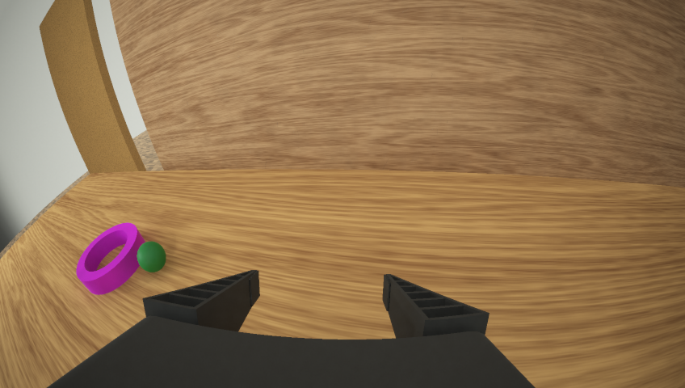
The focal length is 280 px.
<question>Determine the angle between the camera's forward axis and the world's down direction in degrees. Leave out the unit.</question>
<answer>56</answer>
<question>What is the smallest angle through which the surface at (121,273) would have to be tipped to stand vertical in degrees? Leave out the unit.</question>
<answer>0</answer>
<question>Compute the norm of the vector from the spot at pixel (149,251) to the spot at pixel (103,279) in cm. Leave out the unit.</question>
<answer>8</answer>
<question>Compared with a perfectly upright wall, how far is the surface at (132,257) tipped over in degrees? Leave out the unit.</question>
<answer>0</answer>
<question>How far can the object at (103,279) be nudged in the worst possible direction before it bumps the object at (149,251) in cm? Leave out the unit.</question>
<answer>2</answer>
